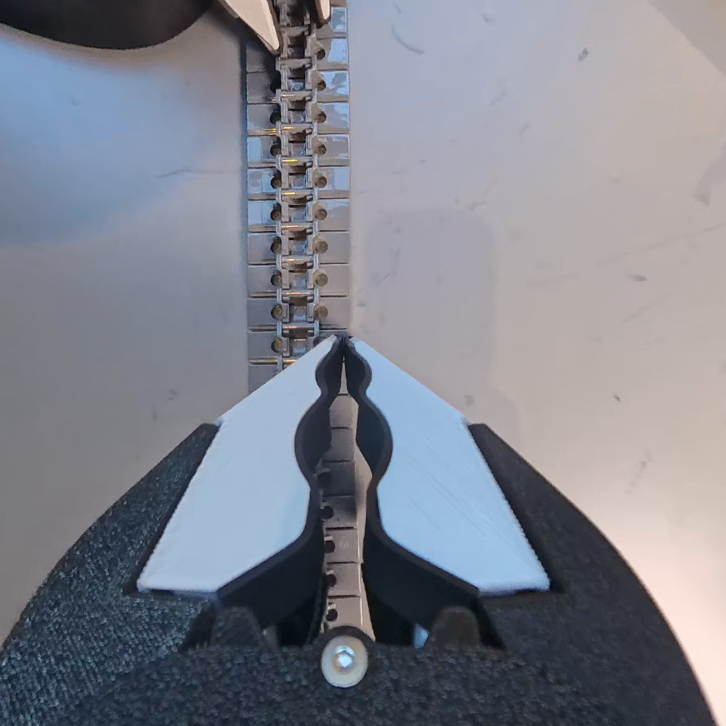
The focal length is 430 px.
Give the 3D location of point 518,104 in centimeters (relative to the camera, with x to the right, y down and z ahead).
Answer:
(5.7, -9.6, 16.7)

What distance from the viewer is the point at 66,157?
0.162 m

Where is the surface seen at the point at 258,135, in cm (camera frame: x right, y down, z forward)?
(-4.0, -8.5, 16.4)

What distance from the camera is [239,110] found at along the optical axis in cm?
16.5

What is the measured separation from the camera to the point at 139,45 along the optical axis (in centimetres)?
16.4

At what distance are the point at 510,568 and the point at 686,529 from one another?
5.22 inches

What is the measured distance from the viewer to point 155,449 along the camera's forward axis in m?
0.154

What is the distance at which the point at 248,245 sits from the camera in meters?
0.161

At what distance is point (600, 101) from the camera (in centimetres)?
16.8

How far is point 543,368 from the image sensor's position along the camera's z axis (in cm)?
15.9

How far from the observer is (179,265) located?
0.160m

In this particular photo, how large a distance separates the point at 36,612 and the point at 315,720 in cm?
4.3

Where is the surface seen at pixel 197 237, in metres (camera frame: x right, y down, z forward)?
(-0.063, -0.047, 0.161)

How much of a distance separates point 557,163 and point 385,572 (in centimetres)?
16.0

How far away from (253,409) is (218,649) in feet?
0.179

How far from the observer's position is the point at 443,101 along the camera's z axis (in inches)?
6.56

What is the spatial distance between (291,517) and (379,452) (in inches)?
1.31
